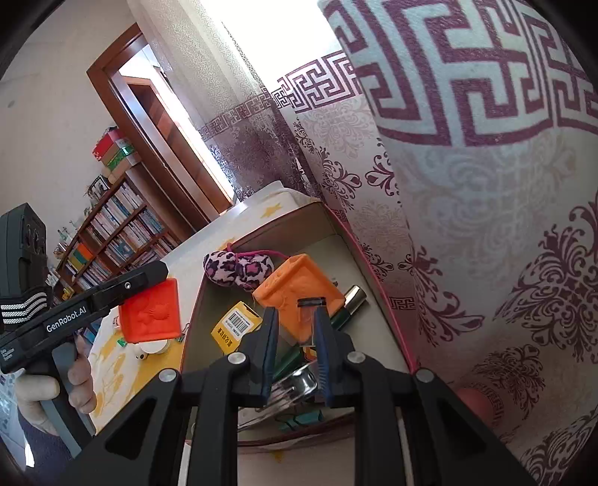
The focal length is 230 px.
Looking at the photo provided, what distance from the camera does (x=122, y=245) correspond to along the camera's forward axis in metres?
1.483

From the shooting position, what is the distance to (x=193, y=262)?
0.499m

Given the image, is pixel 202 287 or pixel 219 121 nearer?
pixel 202 287

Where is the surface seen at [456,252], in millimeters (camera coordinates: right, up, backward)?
(60, 1, -70)

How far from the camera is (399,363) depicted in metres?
0.144

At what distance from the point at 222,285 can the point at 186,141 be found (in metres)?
2.620

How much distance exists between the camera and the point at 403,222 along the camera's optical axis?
10.57 inches

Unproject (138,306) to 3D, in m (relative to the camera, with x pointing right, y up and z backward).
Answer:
(-0.122, -0.040, -0.146)

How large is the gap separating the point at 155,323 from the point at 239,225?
1.216 feet

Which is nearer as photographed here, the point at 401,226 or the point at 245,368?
the point at 245,368

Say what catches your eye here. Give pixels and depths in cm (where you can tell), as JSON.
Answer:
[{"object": "paler orange cube", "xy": [299, 288], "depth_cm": 17.7}, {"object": "box", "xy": [377, 276]}, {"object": "small green clip", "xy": [302, 418], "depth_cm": 13.1}, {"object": "barcode", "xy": [235, 325], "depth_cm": 18.7}]

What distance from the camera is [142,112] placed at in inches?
47.55

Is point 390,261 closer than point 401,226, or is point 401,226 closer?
point 401,226

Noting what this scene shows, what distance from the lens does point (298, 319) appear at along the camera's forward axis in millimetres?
169

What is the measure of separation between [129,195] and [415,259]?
1.750 metres

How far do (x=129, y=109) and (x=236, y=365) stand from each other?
6.073 ft

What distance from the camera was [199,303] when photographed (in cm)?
24.2

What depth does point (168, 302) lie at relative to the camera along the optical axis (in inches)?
6.28
